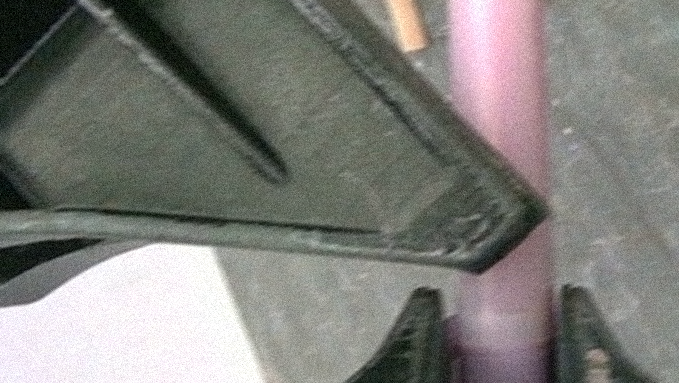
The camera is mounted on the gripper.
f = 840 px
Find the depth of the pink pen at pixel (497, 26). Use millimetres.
125 mm.
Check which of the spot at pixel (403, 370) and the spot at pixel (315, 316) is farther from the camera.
The spot at pixel (315, 316).
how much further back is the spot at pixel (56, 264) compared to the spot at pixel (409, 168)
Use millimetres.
58 mm.
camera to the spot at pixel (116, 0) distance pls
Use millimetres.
133 mm.
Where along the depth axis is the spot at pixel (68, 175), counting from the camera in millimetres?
143 mm.
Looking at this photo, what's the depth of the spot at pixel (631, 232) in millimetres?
337 mm.
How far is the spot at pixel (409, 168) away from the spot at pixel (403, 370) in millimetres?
33 mm.
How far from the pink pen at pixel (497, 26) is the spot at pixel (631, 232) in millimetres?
237 mm.
